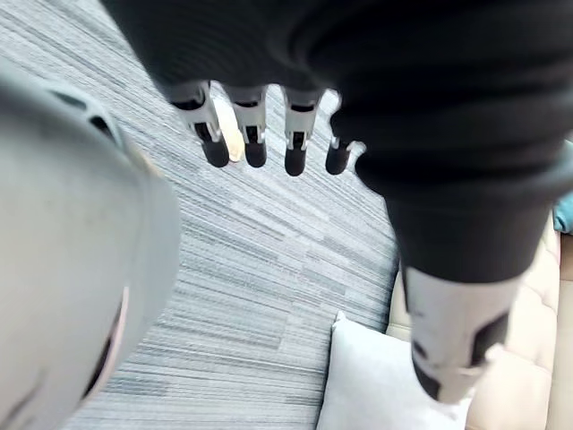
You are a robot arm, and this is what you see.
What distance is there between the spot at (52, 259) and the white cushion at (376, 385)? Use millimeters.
roughly 706 mm

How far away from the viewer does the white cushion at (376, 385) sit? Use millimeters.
roughly 634 mm

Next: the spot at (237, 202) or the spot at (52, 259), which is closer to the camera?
the spot at (52, 259)

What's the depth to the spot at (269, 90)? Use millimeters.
roughly 632 mm

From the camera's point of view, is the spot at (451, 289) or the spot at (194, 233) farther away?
the spot at (194, 233)

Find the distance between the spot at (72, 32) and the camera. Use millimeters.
roughly 422 mm

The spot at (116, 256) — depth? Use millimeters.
roughly 138 mm

